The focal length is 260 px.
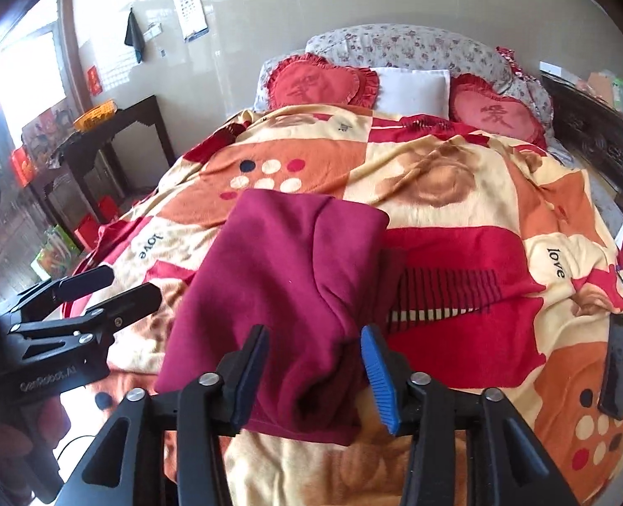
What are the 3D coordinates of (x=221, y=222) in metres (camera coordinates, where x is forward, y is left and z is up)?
(0.388, 0.143, 0.050)

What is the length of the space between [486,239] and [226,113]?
164.1 centimetres

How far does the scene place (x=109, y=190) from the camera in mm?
1871

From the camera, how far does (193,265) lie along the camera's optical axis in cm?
34.0

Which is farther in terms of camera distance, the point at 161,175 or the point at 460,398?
the point at 161,175

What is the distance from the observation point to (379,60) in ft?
2.554

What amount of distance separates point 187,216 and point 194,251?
87 millimetres

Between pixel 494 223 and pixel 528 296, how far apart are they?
11.3 centimetres

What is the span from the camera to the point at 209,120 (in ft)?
4.827

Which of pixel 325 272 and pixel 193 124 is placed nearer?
pixel 325 272

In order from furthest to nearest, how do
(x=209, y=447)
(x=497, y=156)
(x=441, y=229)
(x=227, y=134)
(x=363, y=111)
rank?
(x=363, y=111) > (x=227, y=134) > (x=497, y=156) > (x=441, y=229) > (x=209, y=447)

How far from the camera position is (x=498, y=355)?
7.22 inches

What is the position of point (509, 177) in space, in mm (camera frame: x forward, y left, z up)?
(335, -343, 137)

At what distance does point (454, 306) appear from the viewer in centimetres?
23.1

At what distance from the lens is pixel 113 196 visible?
191.9 cm

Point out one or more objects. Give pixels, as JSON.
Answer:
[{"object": "black phone", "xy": [616, 365]}]

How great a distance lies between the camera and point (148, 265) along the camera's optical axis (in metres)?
0.344

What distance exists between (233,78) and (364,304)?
5.214ft
